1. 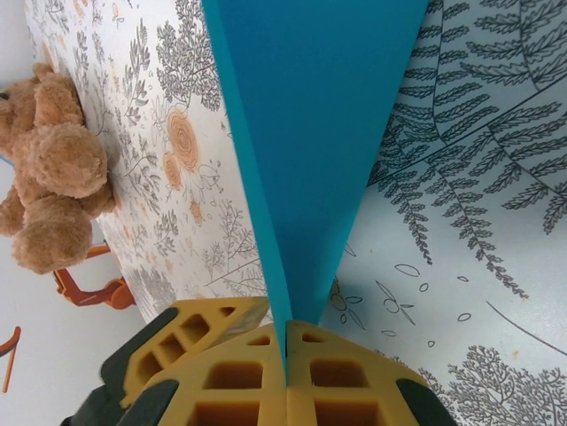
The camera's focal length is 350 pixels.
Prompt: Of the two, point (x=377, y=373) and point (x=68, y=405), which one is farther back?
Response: Point (x=68, y=405)

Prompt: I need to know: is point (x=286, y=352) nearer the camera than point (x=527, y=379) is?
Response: Yes

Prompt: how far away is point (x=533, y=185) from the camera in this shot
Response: 0.087 meters

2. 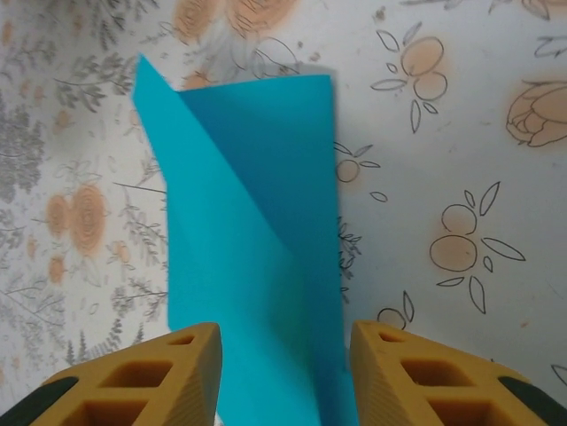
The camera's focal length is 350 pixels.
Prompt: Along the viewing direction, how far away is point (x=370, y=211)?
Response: 0.117 meters

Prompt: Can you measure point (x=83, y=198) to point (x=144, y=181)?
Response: 0.066 meters

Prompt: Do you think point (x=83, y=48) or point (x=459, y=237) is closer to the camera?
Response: Point (x=459, y=237)

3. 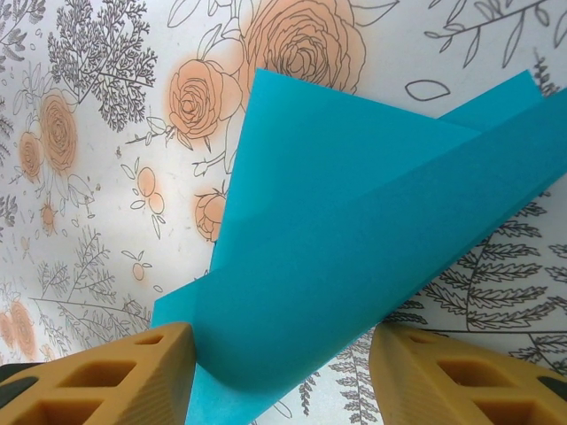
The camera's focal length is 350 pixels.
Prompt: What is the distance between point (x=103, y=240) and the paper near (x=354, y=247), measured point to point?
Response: 0.138 meters

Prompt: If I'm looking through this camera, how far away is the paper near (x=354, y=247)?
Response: 0.079 meters

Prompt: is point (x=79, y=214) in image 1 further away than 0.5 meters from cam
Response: No

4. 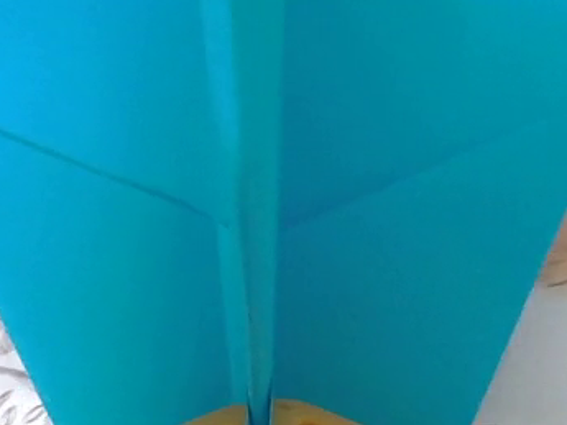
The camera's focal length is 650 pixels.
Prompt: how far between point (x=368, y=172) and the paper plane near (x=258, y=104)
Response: 0.019 meters

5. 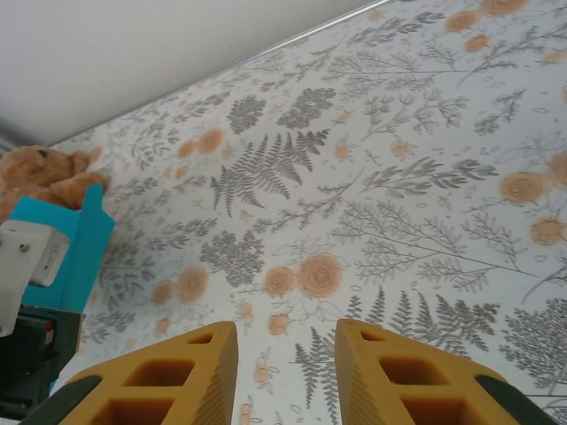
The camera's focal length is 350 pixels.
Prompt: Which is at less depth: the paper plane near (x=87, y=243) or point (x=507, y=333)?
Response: Point (x=507, y=333)

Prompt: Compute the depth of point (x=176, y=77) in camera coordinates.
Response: 0.614 meters

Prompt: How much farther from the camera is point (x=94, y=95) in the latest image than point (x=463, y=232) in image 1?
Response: 0.558 meters

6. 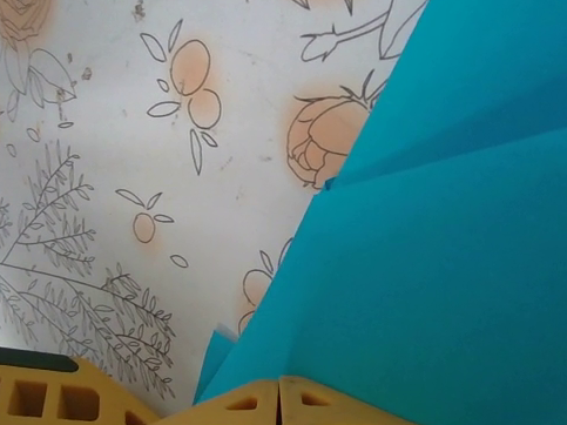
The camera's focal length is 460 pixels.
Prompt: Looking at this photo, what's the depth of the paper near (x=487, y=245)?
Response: 0.064 meters

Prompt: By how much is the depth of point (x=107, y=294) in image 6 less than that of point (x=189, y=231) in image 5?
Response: 0.280 meters

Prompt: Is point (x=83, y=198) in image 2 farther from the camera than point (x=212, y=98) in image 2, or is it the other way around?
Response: Point (x=83, y=198) in image 2

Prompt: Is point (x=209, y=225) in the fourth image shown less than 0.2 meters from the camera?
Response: Yes

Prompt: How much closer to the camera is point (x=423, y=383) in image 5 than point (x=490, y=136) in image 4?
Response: 0.027 meters

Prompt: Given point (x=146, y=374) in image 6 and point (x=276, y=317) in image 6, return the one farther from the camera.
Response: Point (x=146, y=374) in image 6

